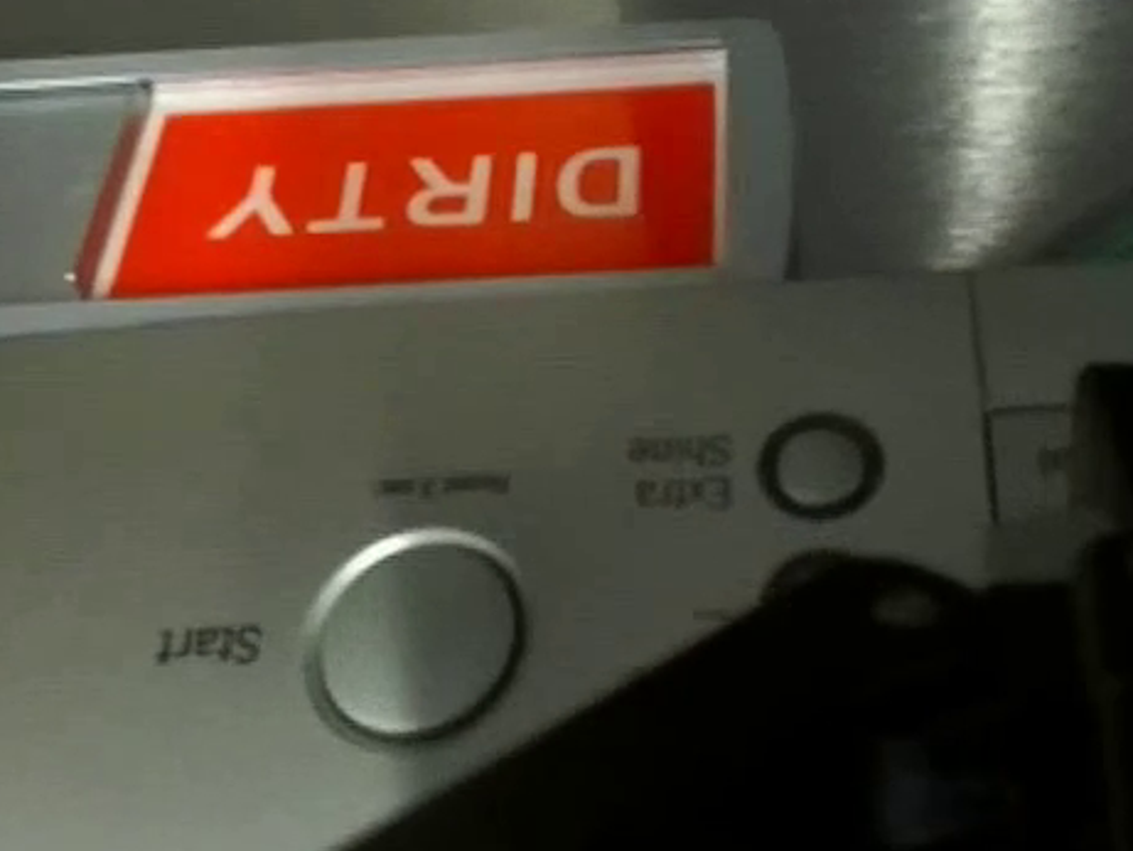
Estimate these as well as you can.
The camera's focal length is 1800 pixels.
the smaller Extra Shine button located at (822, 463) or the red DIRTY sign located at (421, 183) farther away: The red DIRTY sign
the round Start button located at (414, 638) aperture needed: 2 cm
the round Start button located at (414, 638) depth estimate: 18 cm
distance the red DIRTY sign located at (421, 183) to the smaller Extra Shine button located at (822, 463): 7 cm
